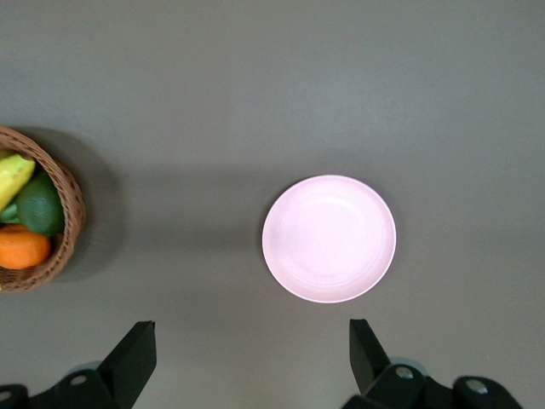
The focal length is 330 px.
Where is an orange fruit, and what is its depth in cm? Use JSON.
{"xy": [23, 247], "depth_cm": 46.2}
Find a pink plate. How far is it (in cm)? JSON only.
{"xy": [329, 226], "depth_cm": 50.1}
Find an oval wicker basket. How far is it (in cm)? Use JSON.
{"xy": [27, 279], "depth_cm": 48.0}
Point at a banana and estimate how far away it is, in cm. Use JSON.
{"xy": [15, 168], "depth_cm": 42.3}
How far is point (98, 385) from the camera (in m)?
0.101
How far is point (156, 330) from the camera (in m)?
0.558
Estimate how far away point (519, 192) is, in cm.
48.4
